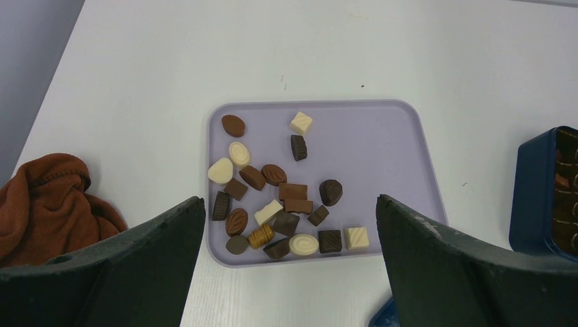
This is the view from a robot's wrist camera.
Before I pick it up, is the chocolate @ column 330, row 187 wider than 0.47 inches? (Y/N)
Y
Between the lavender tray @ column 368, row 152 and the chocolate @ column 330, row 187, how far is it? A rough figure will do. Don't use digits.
three inches
